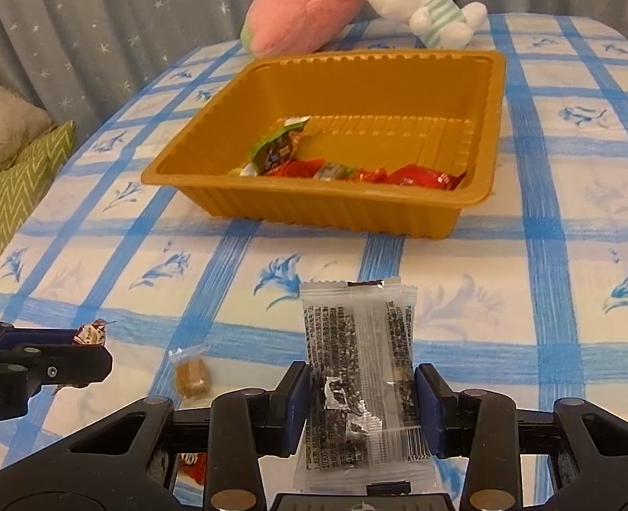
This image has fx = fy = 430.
Input: Is the small caramel-coloured sweet located at (189, 374) located more distant from the camera compared to the orange tray located at (304, 208)? (yes/no)
Output: No
Input: The spot at pixel (127, 254) or the spot at pixel (260, 48): which one is farther away from the camera? Tell me briefly.
Output: The spot at pixel (260, 48), I'd say.
Input: Would you say the spot at pixel (328, 4) is behind the spot at pixel (6, 319), depth-wise, from the camera's view? (yes/no)
Output: Yes
Input: Looking at this photo, would you say the spot at pixel (113, 233) is nearer to the camera than the spot at pixel (207, 326)? (yes/no)
Output: No
Input: Distance, the spot at pixel (207, 326) to the orange tray located at (304, 208), in centimetres? Tell me briefly.
Output: Best guess: 10.9 centimeters.
Input: What's the z-distance of the spot at pixel (255, 318) from the camera, in centimetres? Tell me briefly.
Output: Looks like 29.6 centimeters.
Input: how far is it the spot at pixel (260, 48) to the small caramel-coloured sweet located at (189, 374)
Give it in centimetres. Tell me briefly.
Output: Around 43.7 centimeters.
